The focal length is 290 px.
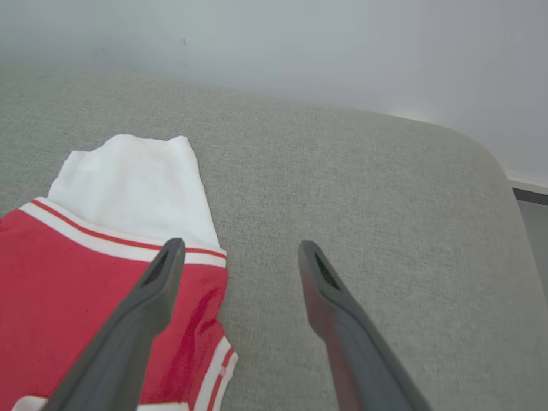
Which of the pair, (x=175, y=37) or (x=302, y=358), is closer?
(x=302, y=358)

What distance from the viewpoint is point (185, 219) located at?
8.73 inches

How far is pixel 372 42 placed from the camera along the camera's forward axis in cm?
48.2

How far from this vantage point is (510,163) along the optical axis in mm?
684

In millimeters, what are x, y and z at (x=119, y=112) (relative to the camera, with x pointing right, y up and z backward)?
(-157, 95, -279)

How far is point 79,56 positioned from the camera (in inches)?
22.81

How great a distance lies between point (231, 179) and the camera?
0.836ft

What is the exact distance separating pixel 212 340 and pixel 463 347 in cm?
18.5

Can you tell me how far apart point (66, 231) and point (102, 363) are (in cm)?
18.3

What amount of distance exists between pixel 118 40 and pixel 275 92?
0.331 meters

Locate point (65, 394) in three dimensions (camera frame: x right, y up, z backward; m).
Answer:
(-0.040, -0.036, -0.050)

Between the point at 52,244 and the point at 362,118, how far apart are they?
324 mm

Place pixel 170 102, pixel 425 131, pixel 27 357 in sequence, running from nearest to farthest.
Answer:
pixel 27 357, pixel 170 102, pixel 425 131

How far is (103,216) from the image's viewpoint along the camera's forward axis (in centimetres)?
21.0

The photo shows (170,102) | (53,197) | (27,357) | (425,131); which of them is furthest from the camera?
(425,131)

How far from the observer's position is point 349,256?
0.786 ft

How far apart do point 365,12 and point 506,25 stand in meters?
0.198

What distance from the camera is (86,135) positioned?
255 millimetres

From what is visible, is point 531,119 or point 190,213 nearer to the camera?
point 190,213

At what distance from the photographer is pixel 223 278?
204 mm

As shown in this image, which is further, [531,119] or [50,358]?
[531,119]

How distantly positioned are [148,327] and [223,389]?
135 millimetres

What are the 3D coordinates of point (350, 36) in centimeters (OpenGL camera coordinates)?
(12.3, 27.4, -47.8)
